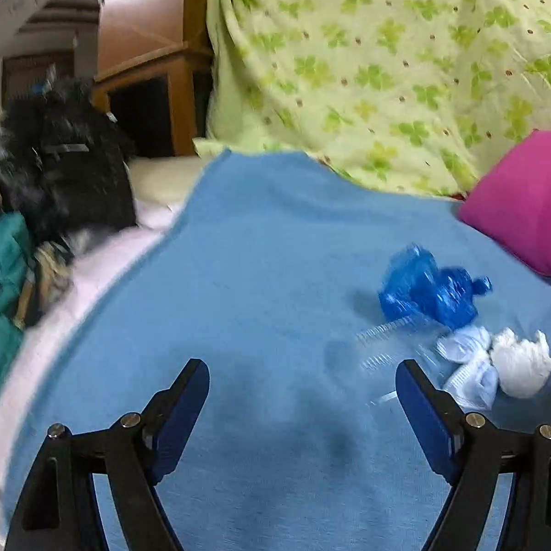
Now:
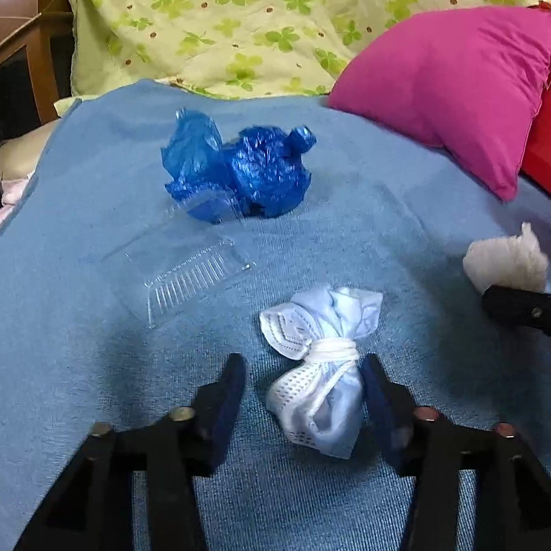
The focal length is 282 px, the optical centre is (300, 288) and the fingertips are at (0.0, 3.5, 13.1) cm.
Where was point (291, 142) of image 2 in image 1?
[475, 286]
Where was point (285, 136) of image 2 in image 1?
[472, 281]
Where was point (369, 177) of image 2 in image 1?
[504, 305]
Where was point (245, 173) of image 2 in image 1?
[445, 304]
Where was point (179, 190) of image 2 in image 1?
[388, 300]
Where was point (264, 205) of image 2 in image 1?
[449, 329]
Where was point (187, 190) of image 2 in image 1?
[396, 302]
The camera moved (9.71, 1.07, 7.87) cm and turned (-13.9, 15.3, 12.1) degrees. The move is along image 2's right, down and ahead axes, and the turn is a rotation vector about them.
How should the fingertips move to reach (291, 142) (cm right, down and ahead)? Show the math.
Match in image 1: (475, 286)
Lens distortion: too large to triangulate
Depth by eye: about 17.4 cm
Right of the camera: about -0.6 cm
Down from the camera: about -9.9 cm
From the fingertips = (right, down, depth) - fingertips = (-0.6, -9.9, 17.4) - (0.0, 3.5, 13.1) = (-0.6, -13.4, 4.3) cm
Between the fingers? no
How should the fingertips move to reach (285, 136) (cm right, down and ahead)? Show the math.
Match in image 1: (472, 281)
Lens distortion: too large to triangulate
Depth by eye: about 17.6 cm
Right of the camera: about -1.0 cm
Down from the camera: about -10.6 cm
From the fingertips = (right, down, depth) - fingertips = (-1.0, -10.6, 17.6) - (0.0, 3.5, 13.1) = (-1.0, -14.1, 4.5) cm
Between the fingers? no
